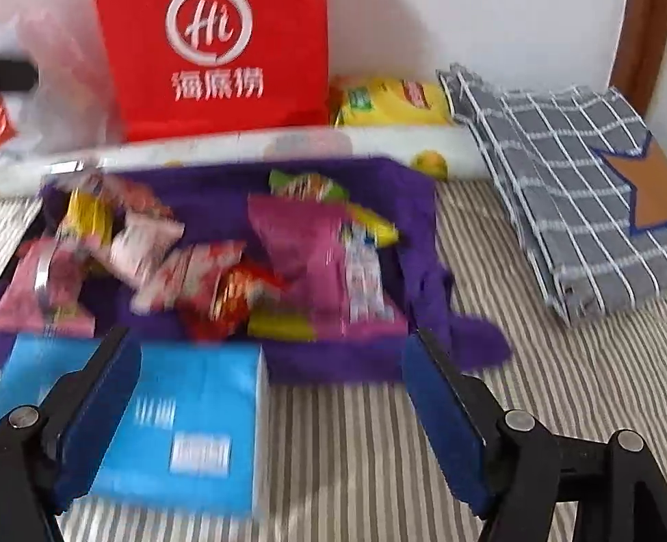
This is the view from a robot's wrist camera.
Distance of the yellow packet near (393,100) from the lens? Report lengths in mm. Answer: Approximately 441 mm
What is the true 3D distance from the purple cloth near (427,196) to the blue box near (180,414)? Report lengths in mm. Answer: Approximately 271 mm
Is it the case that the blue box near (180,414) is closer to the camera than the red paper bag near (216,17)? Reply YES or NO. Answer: YES
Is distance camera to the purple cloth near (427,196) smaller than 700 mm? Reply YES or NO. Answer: YES
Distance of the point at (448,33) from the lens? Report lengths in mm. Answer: Approximately 452 mm
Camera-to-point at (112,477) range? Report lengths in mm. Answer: Approximately 155 mm
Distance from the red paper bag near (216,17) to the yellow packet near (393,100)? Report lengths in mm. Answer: Approximately 213 mm
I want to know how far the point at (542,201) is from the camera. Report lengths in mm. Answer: Approximately 317 mm
